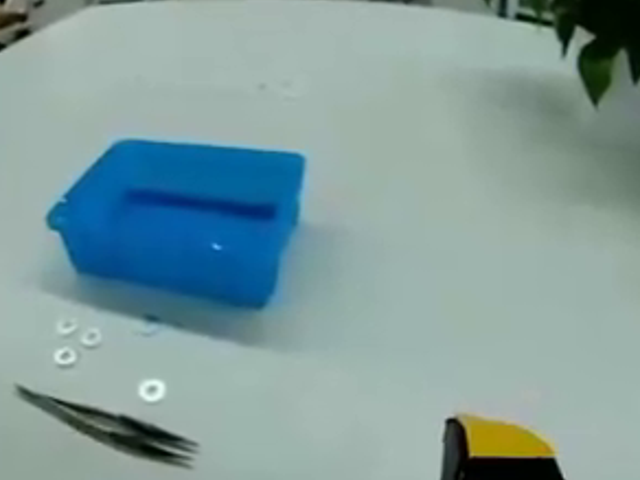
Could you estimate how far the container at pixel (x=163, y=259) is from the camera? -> Around 29.2 cm
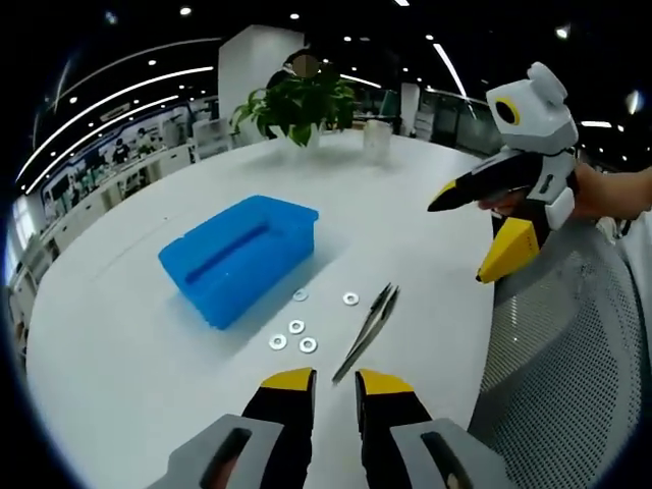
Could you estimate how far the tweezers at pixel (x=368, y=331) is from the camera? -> Around 19.0 cm
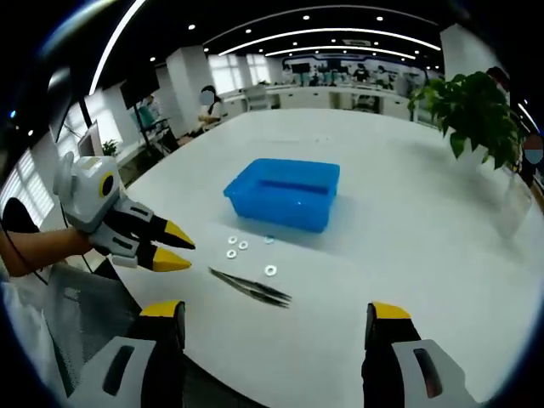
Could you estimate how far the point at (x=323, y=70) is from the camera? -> Around 364.9 cm
